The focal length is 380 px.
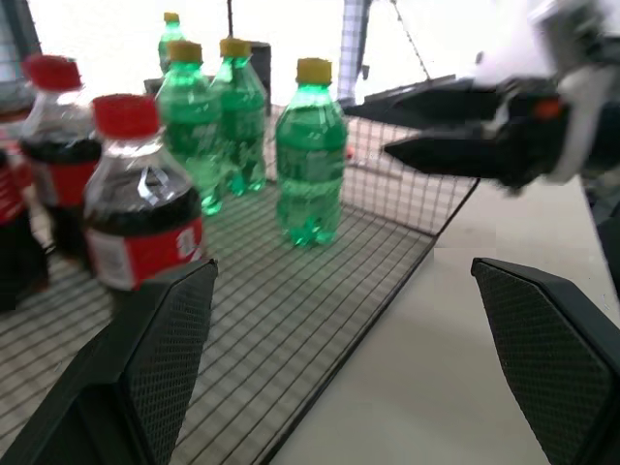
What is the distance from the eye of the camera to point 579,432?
0.063 meters

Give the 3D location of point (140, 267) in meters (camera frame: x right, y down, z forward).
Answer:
(-0.090, 0.019, 0.204)

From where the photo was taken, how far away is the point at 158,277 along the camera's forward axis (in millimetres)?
84

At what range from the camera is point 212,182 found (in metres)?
0.372

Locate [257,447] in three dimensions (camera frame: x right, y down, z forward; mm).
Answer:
(-28, 113, 200)

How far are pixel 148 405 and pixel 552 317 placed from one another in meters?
0.074

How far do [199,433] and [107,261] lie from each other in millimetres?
106

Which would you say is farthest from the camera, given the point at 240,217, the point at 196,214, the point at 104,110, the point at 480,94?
the point at 240,217

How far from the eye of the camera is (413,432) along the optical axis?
0.214 metres

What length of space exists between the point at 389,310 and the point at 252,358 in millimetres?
113

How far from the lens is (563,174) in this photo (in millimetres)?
229

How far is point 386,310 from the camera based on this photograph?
29.8 cm

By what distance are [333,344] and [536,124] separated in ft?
0.612

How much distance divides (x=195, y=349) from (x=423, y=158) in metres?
0.194

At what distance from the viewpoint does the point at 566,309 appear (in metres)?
0.069

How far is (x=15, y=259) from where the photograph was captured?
0.252 m

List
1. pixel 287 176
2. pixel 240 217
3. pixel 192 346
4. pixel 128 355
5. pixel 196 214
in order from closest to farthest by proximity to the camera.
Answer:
pixel 128 355
pixel 192 346
pixel 196 214
pixel 287 176
pixel 240 217

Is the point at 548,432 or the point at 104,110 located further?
the point at 104,110

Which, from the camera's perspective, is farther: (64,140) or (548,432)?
(64,140)

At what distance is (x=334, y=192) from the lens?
33.3 cm

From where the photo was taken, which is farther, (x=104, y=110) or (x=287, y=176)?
(x=287, y=176)

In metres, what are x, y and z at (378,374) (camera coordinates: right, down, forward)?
(0.044, 0.091, 0.246)

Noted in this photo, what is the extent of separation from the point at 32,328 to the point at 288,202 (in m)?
0.210
